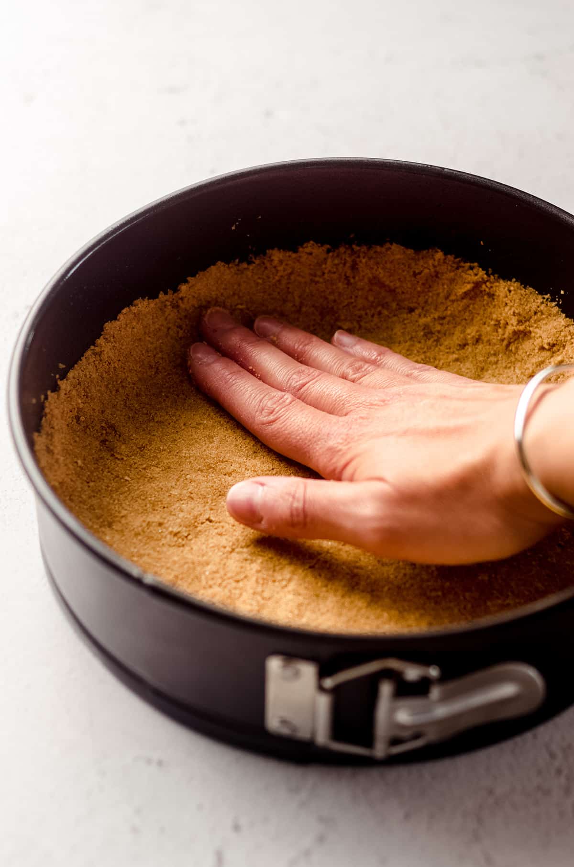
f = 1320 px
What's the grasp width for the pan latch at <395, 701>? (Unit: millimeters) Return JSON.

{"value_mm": 30}

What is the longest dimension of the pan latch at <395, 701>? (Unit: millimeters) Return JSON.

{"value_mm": 90}

